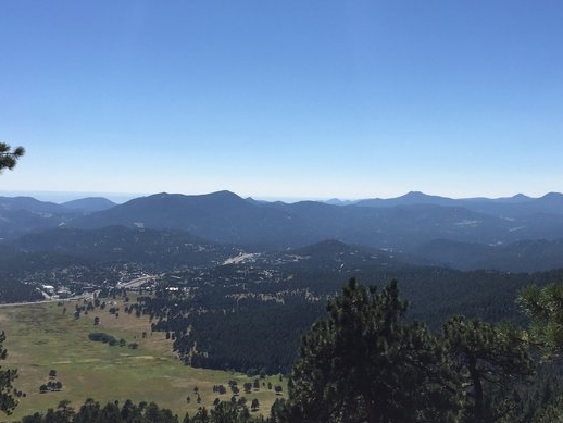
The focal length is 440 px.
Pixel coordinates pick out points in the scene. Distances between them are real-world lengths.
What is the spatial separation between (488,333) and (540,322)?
8.30m

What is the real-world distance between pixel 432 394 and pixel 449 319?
3.80 m

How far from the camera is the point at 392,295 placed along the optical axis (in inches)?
583

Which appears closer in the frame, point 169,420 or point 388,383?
point 388,383

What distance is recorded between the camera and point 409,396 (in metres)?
14.0

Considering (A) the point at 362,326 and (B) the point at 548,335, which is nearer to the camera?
(B) the point at 548,335

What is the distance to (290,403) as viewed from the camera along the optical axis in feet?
47.7

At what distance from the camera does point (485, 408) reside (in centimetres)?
1633

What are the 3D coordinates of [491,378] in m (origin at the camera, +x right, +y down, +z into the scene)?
(8.01, 6.34, 15.98)

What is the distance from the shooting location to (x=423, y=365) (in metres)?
14.3

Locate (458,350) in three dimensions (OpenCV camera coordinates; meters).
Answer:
(6.47, 5.06, 15.47)

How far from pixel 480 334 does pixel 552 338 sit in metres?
9.36

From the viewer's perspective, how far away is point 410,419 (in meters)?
13.8

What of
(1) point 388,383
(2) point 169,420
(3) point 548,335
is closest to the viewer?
(3) point 548,335

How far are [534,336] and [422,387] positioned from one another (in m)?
8.34

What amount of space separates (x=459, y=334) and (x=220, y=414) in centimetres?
1347

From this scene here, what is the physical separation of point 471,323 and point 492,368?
6.55 feet

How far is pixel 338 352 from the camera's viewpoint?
1427cm

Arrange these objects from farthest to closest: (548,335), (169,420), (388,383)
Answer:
(169,420), (388,383), (548,335)

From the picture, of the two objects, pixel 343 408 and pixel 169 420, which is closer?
pixel 343 408

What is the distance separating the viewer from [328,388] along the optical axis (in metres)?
13.6

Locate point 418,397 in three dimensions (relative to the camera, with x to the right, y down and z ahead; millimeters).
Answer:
(4600, 6162, 14171)

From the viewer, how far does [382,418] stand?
1458 cm
